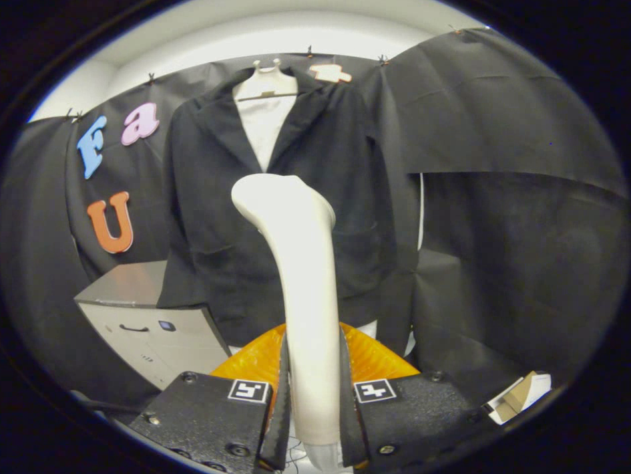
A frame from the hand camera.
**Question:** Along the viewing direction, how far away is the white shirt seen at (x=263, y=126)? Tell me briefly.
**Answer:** Around 33.3 cm.

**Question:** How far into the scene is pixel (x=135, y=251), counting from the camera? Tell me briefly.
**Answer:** Close to 68.3 cm.

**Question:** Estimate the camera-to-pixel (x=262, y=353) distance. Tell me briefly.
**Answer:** It's 9.5 cm away.

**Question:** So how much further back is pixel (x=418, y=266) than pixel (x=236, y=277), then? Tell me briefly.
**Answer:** Around 63.6 cm, I think.

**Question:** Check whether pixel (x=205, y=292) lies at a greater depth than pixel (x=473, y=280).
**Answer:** No

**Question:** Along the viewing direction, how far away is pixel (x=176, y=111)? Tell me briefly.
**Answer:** Somewhere near 29.9 cm.

